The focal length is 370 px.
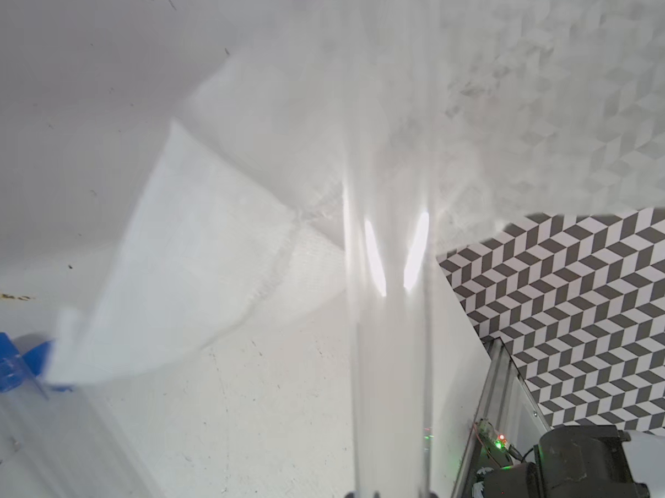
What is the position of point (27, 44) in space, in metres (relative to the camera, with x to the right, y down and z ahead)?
(-0.173, -0.107, 0.248)

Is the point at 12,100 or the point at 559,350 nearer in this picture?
the point at 12,100

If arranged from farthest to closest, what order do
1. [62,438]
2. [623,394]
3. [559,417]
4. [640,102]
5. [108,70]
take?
[559,417] > [623,394] > [108,70] > [62,438] > [640,102]

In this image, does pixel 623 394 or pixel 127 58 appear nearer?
pixel 127 58

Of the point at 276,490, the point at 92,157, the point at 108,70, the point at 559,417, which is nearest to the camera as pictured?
the point at 276,490

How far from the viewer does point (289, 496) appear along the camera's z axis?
0.22 m

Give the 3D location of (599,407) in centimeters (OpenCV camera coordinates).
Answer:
(42.3, 23.4, 52.2)

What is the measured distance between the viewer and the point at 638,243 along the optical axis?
1.512ft

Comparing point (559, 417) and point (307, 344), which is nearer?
point (307, 344)

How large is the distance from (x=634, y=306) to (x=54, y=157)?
638 mm

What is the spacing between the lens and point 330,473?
24.6 centimetres

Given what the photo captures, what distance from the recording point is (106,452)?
0.17 m

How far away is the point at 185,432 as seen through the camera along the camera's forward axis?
7.81 inches

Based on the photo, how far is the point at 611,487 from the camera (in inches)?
9.86

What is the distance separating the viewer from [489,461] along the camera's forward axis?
0.37 metres

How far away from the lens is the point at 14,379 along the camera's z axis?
0.529 feet

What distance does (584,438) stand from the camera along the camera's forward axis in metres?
0.29

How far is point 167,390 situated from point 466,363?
0.38m

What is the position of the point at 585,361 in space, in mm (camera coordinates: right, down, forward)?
(391, 163, 518)

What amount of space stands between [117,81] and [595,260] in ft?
1.87

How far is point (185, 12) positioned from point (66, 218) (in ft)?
0.80

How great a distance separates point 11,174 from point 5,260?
0.04 m

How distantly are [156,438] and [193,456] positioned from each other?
0.070ft
